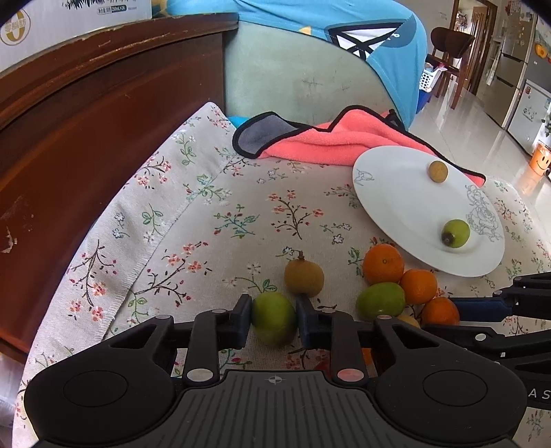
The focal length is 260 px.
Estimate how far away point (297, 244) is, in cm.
21.2
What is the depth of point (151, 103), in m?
0.21
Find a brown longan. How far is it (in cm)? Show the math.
Position in the image: (304, 277)
Edges: (286, 265), (320, 291)
Apparent size = sqrt((320 - 286)^2 + (291 - 265)^2) = 43 px
Physical size: about 3.0 cm
Distance from the camera = focal length * physical size / apparent size = 260 * 3.0 / 43 = 18.1 cm
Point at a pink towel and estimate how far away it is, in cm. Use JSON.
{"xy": [344, 141], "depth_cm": 29.4}
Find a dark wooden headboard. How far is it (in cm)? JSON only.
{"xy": [85, 113], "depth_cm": 13.9}
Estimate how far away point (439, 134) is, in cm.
126.2
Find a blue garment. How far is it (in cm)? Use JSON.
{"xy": [396, 63], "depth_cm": 27.9}
